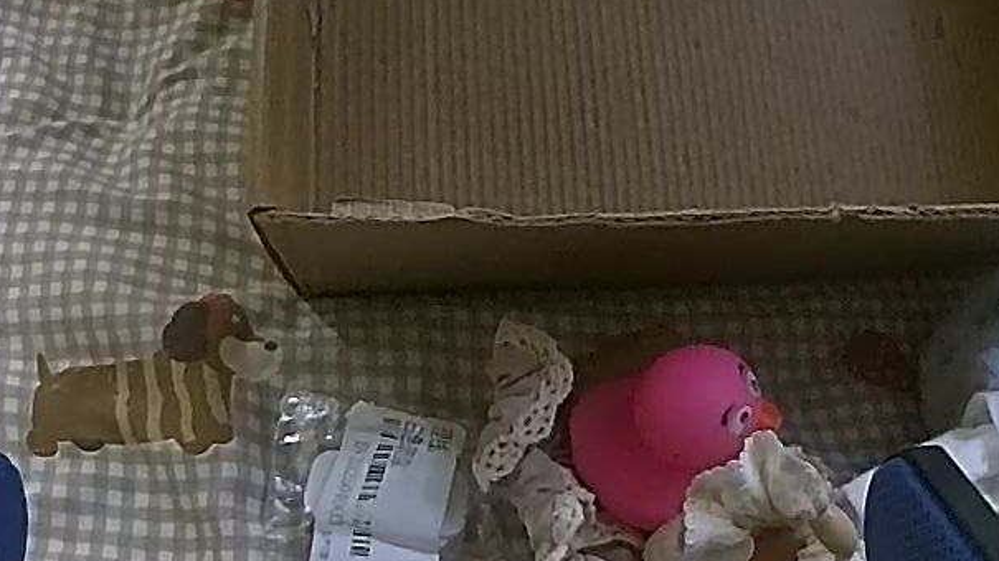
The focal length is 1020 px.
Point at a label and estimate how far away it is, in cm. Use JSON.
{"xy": [375, 497], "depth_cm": 23.3}
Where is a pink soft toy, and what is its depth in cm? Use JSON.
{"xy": [661, 434], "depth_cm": 21.4}
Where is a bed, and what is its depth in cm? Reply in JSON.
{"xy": [61, 282], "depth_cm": 27.7}
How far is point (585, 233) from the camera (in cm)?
21.2
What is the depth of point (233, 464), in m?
0.243
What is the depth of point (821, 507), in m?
0.195
